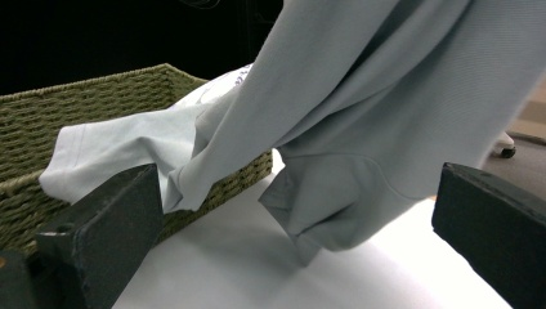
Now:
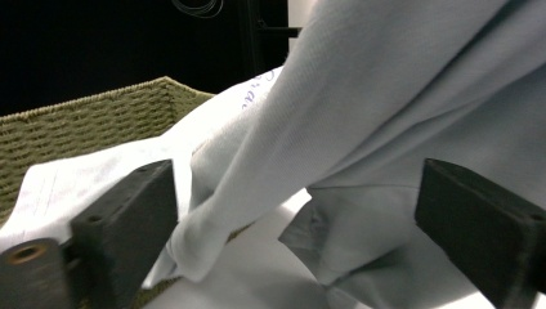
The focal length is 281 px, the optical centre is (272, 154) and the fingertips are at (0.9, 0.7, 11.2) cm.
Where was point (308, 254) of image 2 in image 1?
[281, 211]
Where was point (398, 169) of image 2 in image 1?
[345, 140]
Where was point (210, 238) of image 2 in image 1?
[205, 177]
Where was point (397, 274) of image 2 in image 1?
[347, 224]
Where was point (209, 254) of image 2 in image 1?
[203, 189]
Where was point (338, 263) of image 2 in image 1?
[304, 216]
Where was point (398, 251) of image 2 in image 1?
[349, 208]
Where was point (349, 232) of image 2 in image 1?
[312, 189]
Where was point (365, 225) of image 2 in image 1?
[323, 183]
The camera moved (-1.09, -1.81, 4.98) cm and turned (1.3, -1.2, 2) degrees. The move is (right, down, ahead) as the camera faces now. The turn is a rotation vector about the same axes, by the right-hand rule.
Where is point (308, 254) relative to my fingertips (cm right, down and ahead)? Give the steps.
Match in image 1: (281, 211)
Lens distortion: small
Corrected for the turn = (281, 211) rotated by (-1.3, 1.2, -2) degrees = (289, 217)
Shift in y = 217 − 254 = -37 px
Pixels from centre = 217 − 154 = 63 px
Depth = (focal length × move down − pixels from centre × move ahead) ÷ shift = (281 × (-1.81) − 63 × 4.98) ÷ (-37) = (-508.61 − 313.74) ÷ (-37) = -822.35 ÷ (-37) = 22.2 cm
Right of the camera = (x − centre x) × depth ÷ focal length = (308 − 272) × 22.2 ÷ 281 = 2.8 cm
Down from the camera = (y − centre y) × depth ÷ focal length = (254 − 154) × 22.2 ÷ 281 = 7.9 cm
Offset = (right, down, depth) − fingertips = (2.8, 7.9, 22.2) − (0.9, 0.7, 11.2) = (1.9, 7.2, 11.0) cm
Would closing now pinch that exact spot? no
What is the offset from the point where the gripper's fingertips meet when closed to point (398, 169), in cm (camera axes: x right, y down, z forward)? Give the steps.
Match in image 1: (345, 140)
Lens distortion: small
Corrected for the turn = (345, 140) rotated by (-1.3, 1.2, -2) degrees = (351, 144)
Shift in x = 351 − 398 = -47 px
Pixels from centre = 351 − 272 = 79 px
Depth = (focal length × move right − pixels from centre × move ahead) ÷ shift = (281 × (-1.09) − 79 × 4.98) ÷ (-47) = (-306.29 − 393.42) ÷ (-47) = -699.71 ÷ (-47) = 14.9 cm
Right of the camera = (x − centre x) × depth ÷ focal length = (398 − 272) × 14.9 ÷ 281 = 6.7 cm
Down from the camera = (y − centre y) × depth ÷ focal length = (169 − 154) × 14.9 ÷ 281 = 0.8 cm
Offset = (right, down, depth) − fingertips = (6.7, 0.8, 14.9) − (0.9, 0.7, 11.2) = (5.8, 0.1, 3.7) cm
Would closing now pinch that exact spot? no
